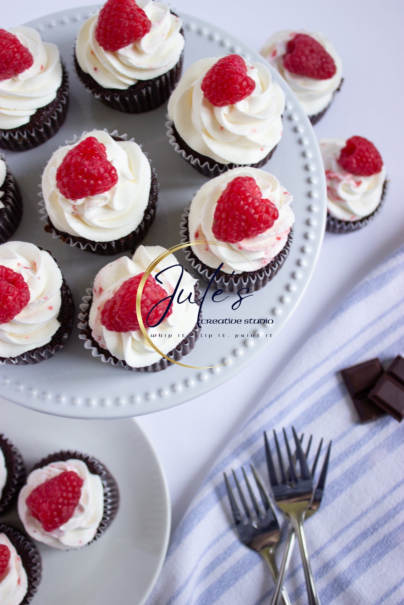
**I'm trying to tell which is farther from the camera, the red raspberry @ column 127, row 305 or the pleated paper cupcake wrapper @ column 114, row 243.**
the pleated paper cupcake wrapper

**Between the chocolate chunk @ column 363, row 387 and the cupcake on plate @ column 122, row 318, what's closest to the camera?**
the cupcake on plate

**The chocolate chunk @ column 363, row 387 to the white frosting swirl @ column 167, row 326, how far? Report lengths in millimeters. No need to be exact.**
160 mm

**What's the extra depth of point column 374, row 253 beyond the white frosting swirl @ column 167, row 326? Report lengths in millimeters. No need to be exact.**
144 mm

